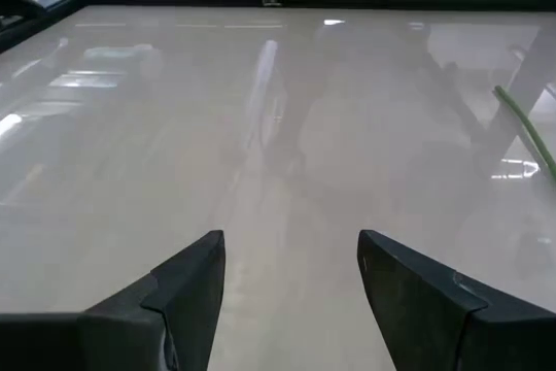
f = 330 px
Does the green stem at pixel <546, 156> lie closer than 4 inches to the tips of the claw? Yes or no?
=> No
